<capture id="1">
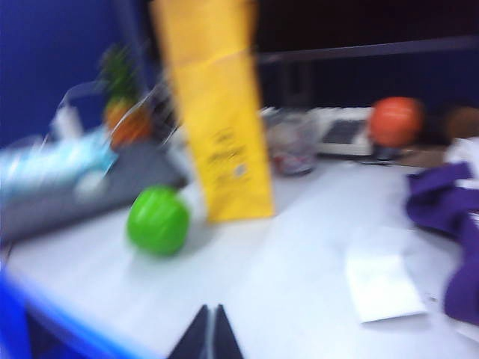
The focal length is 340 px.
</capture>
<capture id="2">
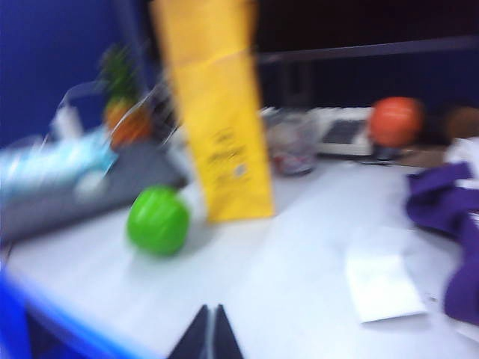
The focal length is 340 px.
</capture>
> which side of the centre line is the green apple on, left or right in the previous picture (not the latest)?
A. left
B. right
A. left
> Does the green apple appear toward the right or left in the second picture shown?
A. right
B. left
B. left
